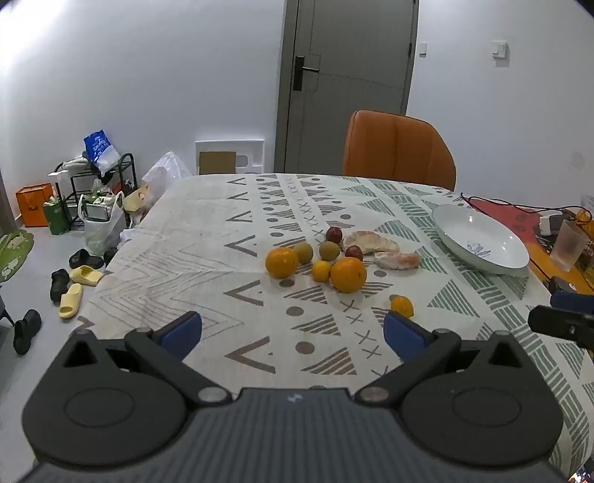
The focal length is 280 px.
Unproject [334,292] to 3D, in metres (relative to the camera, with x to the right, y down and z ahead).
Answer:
(0.046, 0.049, 0.314)

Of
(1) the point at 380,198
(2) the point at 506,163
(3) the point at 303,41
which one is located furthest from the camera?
(3) the point at 303,41

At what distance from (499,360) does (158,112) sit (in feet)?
6.377

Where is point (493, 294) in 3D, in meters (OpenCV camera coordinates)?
(0.288, 0.066, 0.323)

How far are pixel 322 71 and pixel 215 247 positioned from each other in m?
1.609

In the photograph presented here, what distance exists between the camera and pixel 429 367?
69 millimetres

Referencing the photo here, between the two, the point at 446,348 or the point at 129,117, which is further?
the point at 129,117

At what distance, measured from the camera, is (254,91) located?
1519 millimetres

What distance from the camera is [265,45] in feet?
4.448

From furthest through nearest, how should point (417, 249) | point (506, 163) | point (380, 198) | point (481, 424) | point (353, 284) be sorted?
1. point (506, 163)
2. point (380, 198)
3. point (417, 249)
4. point (353, 284)
5. point (481, 424)

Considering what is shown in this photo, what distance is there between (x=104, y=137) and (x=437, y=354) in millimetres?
2088

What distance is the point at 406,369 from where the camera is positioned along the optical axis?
0.229 ft

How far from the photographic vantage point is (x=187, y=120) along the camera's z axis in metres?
1.553

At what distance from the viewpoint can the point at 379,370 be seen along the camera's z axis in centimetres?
22.5

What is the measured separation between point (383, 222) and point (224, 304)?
30.8cm

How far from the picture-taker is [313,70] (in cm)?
147.9

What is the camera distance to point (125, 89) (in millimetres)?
1348

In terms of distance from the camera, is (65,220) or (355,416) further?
(65,220)

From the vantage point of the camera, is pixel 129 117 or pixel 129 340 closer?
pixel 129 340

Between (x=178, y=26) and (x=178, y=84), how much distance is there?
40.9 centimetres

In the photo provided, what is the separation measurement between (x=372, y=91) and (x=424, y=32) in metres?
0.596

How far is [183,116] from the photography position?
1535 mm

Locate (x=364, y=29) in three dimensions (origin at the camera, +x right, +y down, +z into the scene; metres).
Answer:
(0.447, -1.416, 1.331)
